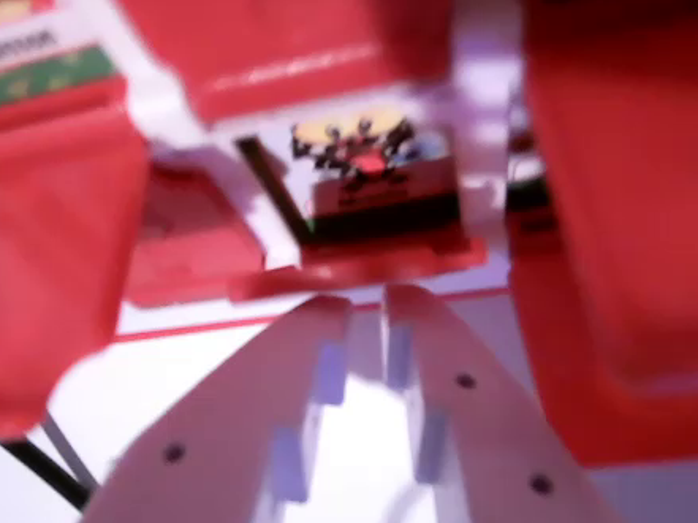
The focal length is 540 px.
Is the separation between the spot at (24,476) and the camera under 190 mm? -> yes
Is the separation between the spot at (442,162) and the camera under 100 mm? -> yes
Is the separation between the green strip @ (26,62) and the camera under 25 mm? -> no
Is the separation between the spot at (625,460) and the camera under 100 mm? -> yes
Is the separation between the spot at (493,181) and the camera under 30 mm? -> no
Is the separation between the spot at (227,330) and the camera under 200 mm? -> yes
